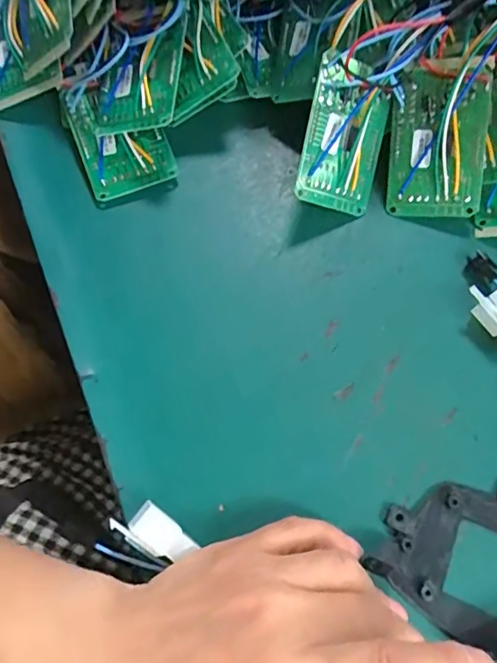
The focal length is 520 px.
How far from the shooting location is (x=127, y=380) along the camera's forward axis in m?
0.265

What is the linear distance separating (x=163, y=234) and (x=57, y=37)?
0.117 m

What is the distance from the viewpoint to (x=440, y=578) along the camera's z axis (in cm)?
23.1

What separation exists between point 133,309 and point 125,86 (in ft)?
0.413

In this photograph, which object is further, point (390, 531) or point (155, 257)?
point (155, 257)

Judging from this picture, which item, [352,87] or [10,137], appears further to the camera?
[10,137]

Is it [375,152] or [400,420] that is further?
[375,152]

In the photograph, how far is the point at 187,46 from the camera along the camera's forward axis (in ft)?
0.931

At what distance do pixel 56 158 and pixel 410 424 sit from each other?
0.248 metres

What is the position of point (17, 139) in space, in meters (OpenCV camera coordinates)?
(-0.140, -0.116, 0.316)

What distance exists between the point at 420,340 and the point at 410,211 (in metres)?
0.076

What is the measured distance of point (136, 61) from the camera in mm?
284

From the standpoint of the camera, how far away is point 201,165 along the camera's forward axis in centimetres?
30.4

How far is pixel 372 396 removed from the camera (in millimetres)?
260

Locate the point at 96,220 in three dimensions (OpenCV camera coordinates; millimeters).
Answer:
(-85, -62, 293)

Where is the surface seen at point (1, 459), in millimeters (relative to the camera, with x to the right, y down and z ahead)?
(-205, 106, 436)

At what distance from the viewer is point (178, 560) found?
21.9 centimetres

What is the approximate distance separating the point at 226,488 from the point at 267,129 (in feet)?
0.681

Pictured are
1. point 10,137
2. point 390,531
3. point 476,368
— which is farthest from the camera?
point 10,137

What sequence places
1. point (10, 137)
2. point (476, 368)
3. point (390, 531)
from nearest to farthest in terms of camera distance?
point (390, 531) → point (476, 368) → point (10, 137)

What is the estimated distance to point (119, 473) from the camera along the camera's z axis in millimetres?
244

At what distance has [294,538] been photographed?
0.216 meters

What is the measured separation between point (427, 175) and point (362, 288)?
74mm
